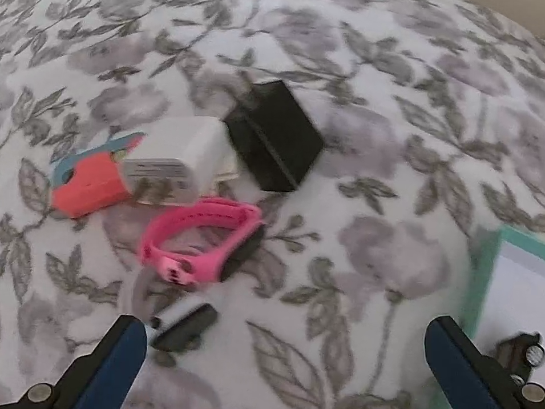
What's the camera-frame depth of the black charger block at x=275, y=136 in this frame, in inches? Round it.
about 7 in

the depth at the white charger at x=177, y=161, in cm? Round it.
about 15 cm

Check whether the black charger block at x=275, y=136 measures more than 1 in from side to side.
yes

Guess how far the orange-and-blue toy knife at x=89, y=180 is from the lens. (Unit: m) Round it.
about 0.19 m

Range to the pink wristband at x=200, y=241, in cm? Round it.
about 20 cm

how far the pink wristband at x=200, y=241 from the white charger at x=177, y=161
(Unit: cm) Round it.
about 6 cm

